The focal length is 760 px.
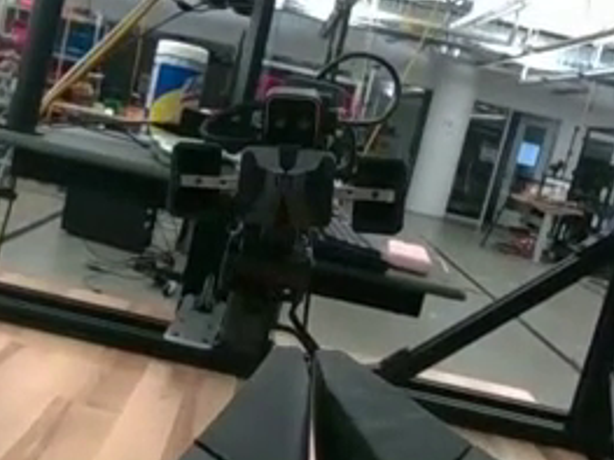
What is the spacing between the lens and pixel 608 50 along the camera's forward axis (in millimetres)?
4453

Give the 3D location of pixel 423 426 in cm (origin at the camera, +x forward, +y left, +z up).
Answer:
(8.0, -1.2, -2.1)

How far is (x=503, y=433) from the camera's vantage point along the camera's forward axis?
81.5 centimetres

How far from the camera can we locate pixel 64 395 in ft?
2.041

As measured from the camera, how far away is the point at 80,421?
0.588 meters

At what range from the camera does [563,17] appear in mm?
4455

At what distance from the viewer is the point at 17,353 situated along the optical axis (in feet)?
2.204

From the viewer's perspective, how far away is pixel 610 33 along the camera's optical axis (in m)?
4.400

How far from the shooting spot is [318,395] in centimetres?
9.2

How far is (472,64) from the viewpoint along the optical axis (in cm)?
453.6
